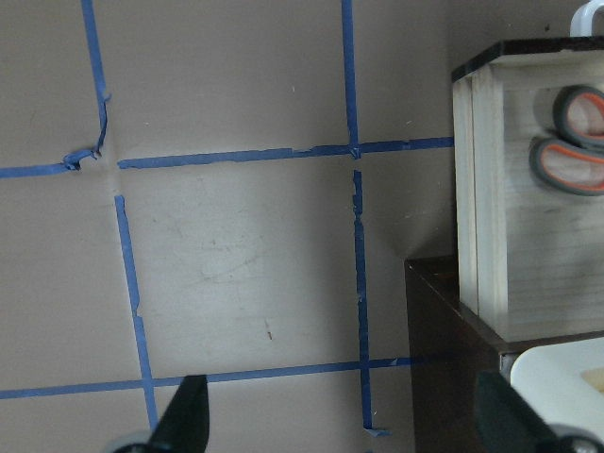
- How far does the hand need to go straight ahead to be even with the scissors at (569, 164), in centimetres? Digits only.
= 19.0
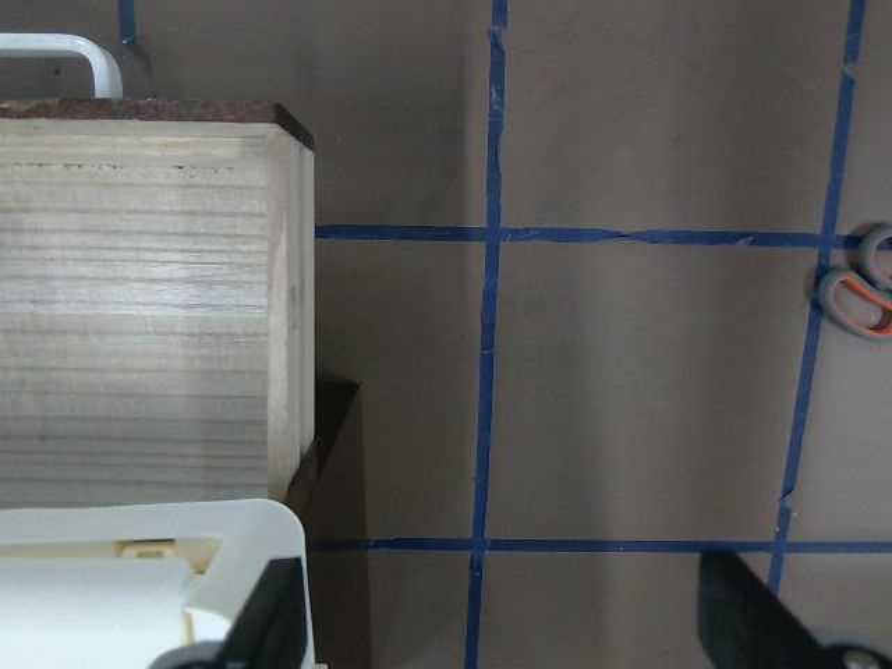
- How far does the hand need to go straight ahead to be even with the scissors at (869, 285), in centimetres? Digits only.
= 31.8
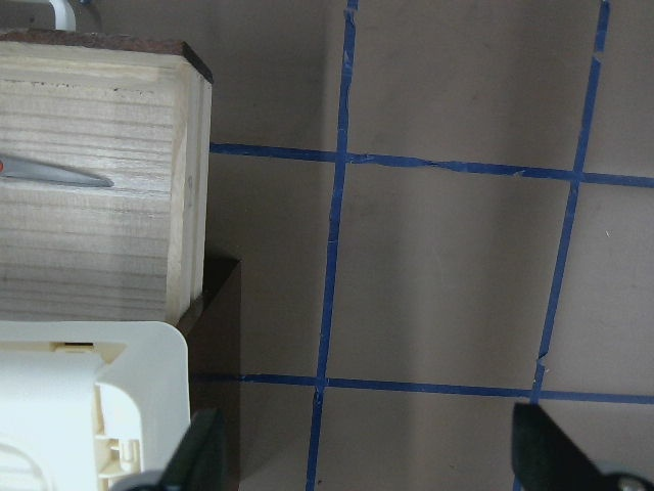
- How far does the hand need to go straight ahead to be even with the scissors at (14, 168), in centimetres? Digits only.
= 19.2
